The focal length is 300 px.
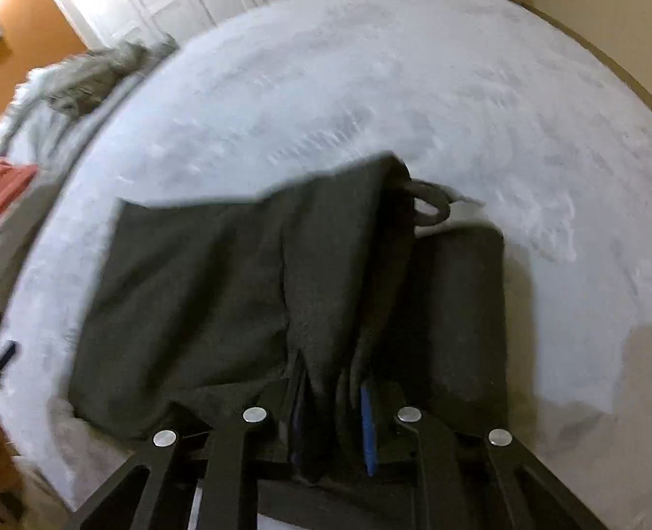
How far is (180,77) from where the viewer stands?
634 millimetres

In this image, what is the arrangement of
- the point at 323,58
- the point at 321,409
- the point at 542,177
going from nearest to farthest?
the point at 321,409 → the point at 542,177 → the point at 323,58

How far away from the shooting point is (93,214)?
0.388 m

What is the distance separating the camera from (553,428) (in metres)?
0.106

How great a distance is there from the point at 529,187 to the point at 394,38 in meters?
0.354

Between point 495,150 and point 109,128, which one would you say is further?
point 109,128

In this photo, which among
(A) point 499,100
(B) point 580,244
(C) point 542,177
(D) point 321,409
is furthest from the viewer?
(A) point 499,100

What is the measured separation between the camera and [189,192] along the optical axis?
0.293 metres

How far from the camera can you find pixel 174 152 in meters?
0.366

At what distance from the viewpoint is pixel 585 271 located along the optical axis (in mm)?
138

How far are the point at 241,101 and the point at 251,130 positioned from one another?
10.8cm

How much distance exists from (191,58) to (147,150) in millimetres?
615

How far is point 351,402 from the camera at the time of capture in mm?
99

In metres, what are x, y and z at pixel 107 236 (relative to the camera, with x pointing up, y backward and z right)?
(0.042, -0.325, -0.295)

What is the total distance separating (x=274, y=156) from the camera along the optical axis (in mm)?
273

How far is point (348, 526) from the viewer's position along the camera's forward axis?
10.6 cm

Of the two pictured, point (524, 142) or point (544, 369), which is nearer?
point (544, 369)

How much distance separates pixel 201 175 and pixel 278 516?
31.7 centimetres

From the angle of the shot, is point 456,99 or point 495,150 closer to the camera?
point 495,150

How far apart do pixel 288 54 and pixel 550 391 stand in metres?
0.577

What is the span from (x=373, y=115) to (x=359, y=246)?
0.199 m

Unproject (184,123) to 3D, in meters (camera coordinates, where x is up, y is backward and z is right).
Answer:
(0.234, -0.413, -0.232)

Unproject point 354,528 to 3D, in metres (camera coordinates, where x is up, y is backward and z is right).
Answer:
(-0.129, -0.104, 0.013)
